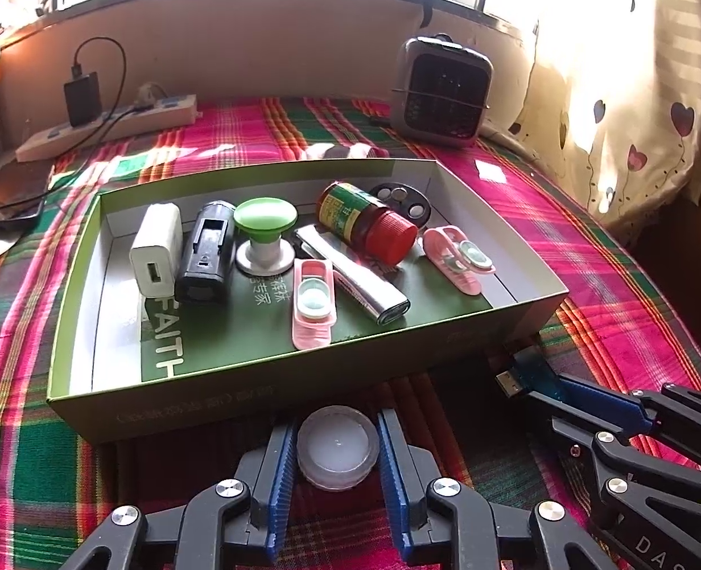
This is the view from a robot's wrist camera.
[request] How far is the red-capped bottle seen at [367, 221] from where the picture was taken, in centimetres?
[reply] 19.3 cm
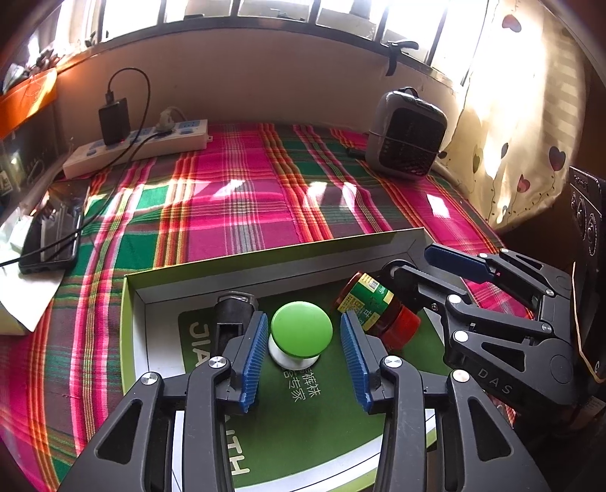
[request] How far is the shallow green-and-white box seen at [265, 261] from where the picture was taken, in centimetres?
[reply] 15.2 cm
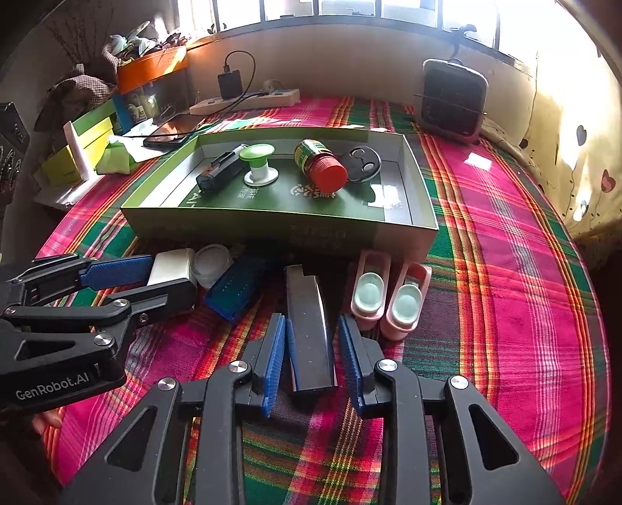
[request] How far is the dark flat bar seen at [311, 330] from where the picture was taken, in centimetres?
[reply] 11.6 cm
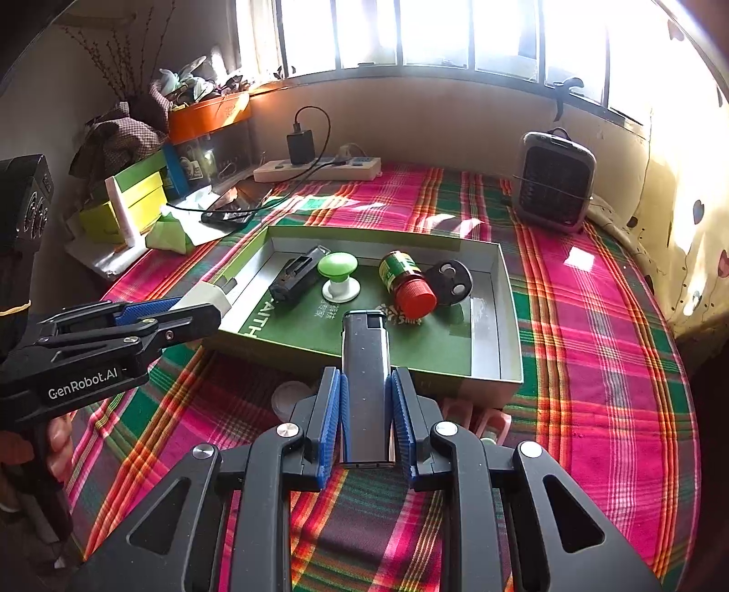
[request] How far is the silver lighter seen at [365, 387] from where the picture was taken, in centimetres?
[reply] 11.3 cm
